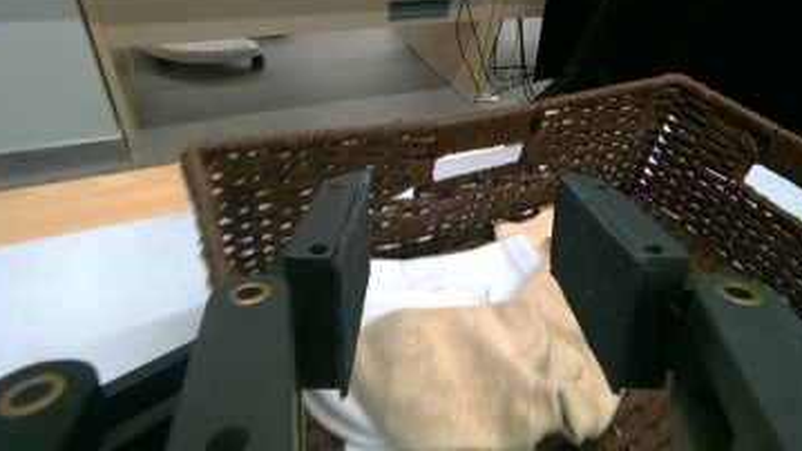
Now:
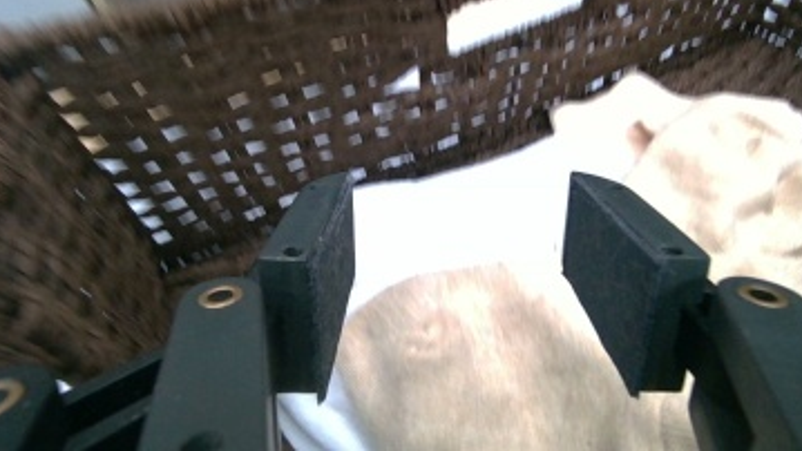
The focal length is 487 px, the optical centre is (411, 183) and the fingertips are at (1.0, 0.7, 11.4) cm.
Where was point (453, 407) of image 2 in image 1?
[420, 382]
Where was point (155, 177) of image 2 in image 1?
[244, 232]
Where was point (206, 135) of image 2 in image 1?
[282, 210]
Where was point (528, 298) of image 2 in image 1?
[468, 327]
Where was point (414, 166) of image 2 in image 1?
[400, 251]
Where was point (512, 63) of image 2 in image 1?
[472, 192]
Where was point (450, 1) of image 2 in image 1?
[438, 151]
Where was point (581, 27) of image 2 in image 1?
[517, 175]
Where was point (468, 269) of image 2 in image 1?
[433, 309]
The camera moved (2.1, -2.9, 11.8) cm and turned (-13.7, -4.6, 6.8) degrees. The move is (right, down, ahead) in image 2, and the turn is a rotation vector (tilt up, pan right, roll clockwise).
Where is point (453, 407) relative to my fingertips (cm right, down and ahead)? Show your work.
In image 1: (420, 382)
Lens distortion: small
Corrected for the turn = (420, 382) rotated by (13.7, 4.6, -6.8) degrees = (473, 252)
Disparity in y = 252 - 407 = -155 px
Pixels from centre = 252 - 183 = 69 px
Depth = (focal length * move down - pixels from centre * move ahead) / disparity = (487 * (-2.9) - 69 * 11.8) / (-155) = (-1412.3 - 814.2) / (-155) = -2226.5 / (-155) = 14.4 cm
Right of the camera = (x - centre x) * depth / focal length = (453 - 411) * 14.4 / 487 = 1.2 cm
Down from the camera = (y - centre y) * depth / focal length = (407 - 183) * 14.4 / 487 = 6.6 cm
From the fingertips = (right, down, depth) - fingertips = (1.2, 6.6, 14.4) - (1.0, 0.7, 11.4) = (0.2, 5.9, 3.0) cm
Would closing now pinch that exact spot? no
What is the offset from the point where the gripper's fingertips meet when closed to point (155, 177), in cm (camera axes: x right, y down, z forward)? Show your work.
In image 1: (244, 232)
Lens distortion: small
Corrected for the turn = (244, 232) rotated by (13.7, 4.6, -6.8) degrees = (287, 132)
Disparity in x = 287 - 155 = 132 px
Pixels from centre = 287 - 411 = -124 px
Depth = (focal length * move right - pixels from centre * move ahead) / disparity = (487 * 2.1 - (-124) * 11.8) / 132 = (1022.7 - (-1463.2)) / 132 = 2485.9 / 132 = 18.8 cm
Right of the camera = (x - centre x) * depth / focal length = (155 - 411) * 18.8 / 487 = -9.9 cm
Down from the camera = (y - centre y) * depth / focal length = (177 - 183) * 18.8 / 487 = -0.2 cm
From the fingertips = (right, down, depth) - fingertips = (-9.9, -0.2, 18.8) - (1.0, 0.7, 11.4) = (-10.9, -0.9, 7.4) cm
Would closing now pinch that exact spot? no
